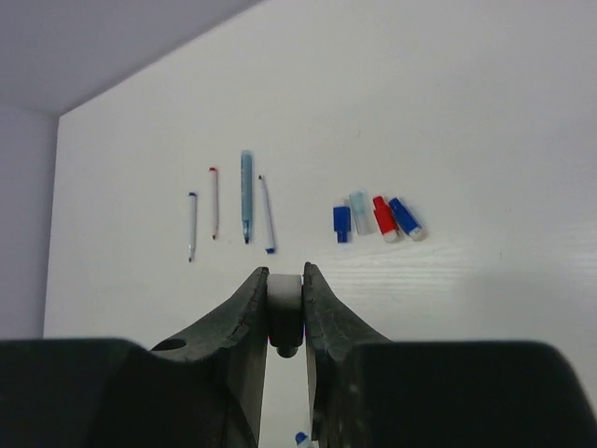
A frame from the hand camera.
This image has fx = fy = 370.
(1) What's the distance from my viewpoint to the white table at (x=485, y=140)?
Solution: I'd say 11.1 in.
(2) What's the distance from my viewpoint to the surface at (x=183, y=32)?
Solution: I'd say 19.4 in.
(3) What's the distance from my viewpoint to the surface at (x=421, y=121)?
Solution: I'd say 12.3 in.
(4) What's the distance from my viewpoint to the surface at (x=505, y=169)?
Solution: I'd say 10.7 in.
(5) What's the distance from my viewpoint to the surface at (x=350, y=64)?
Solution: I'd say 14.1 in.
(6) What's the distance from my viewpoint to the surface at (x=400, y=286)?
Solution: I'd say 12.1 in.
